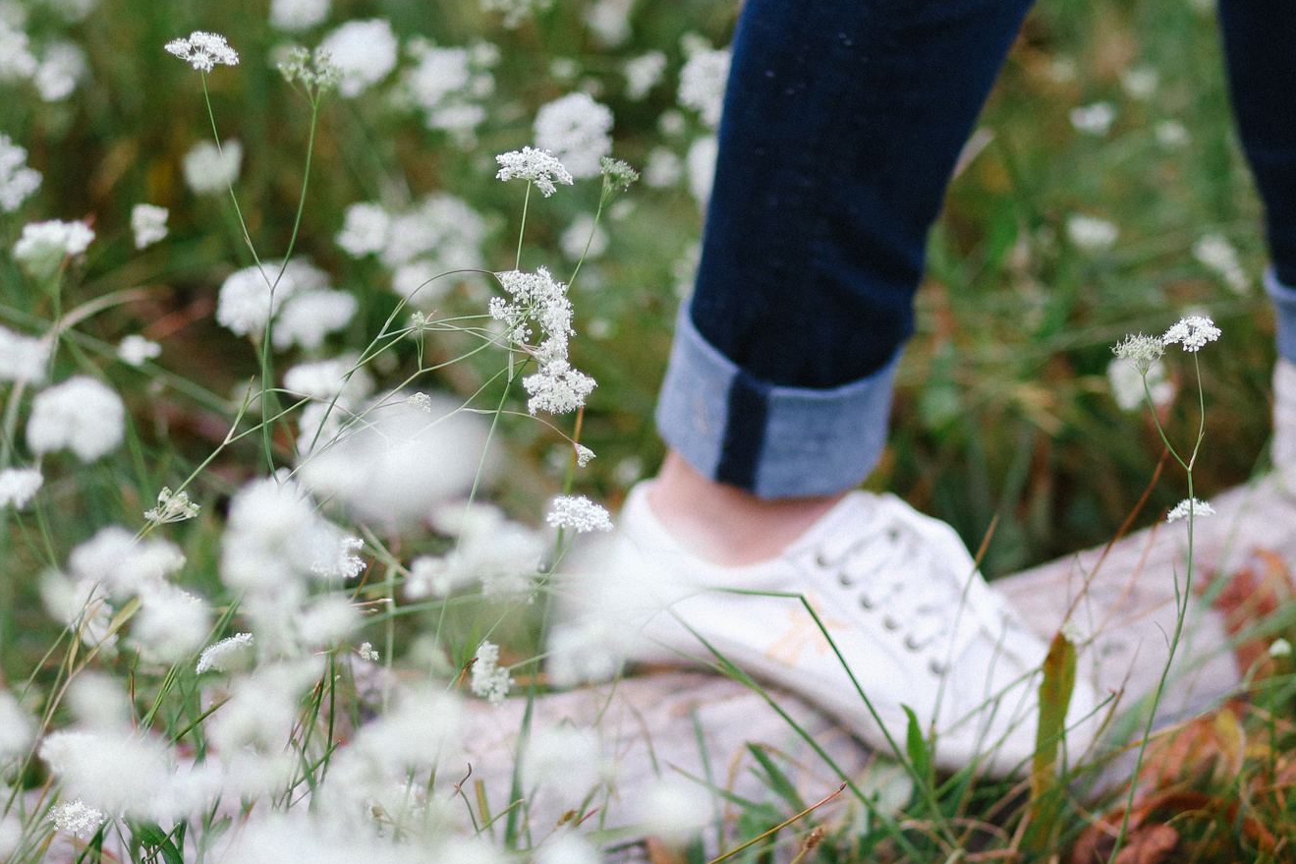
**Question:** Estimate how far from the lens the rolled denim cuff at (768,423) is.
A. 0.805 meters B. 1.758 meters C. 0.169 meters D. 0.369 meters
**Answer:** A

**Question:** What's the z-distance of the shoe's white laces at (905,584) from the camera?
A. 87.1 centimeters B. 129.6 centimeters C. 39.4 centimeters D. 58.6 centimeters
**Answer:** A

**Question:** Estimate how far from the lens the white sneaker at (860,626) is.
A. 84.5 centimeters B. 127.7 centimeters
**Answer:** A

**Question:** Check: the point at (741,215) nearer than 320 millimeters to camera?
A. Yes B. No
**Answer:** B

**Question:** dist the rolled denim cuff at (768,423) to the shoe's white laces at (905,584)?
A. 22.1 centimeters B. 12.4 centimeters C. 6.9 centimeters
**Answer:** B

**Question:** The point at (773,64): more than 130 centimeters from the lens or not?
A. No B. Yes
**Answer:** A

